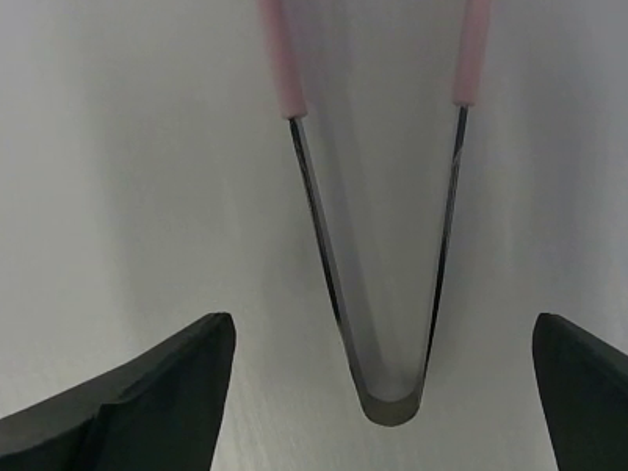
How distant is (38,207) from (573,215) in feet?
0.486

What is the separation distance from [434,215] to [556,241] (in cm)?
3.4

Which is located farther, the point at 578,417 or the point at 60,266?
the point at 60,266

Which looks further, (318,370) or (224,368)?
(318,370)

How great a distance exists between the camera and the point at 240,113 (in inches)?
6.68

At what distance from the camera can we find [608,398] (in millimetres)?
94

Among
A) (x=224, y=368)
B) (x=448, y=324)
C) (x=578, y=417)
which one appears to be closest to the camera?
(x=578, y=417)

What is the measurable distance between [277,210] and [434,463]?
8.5cm

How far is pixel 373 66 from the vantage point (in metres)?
0.164

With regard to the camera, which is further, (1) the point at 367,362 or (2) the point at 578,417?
(1) the point at 367,362

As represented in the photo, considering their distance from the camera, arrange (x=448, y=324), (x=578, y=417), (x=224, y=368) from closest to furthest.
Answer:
(x=578, y=417) < (x=224, y=368) < (x=448, y=324)

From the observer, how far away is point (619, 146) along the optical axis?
0.157m

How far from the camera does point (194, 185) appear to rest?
0.174 metres

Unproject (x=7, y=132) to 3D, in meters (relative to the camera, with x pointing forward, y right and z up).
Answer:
(0.179, -0.084, 0.028)

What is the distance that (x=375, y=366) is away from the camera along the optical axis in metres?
0.172

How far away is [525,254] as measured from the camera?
0.163 metres

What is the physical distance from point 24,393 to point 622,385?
165 mm

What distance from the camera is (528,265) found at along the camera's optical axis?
6.43 inches

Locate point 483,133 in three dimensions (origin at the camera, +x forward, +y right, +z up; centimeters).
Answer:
(16.1, 4.6, 2.7)

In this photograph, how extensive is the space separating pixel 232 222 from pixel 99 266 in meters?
0.040

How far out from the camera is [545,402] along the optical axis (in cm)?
13.2

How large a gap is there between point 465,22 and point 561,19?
25 millimetres

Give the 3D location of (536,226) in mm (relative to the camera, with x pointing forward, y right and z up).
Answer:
(162, 61, 3)
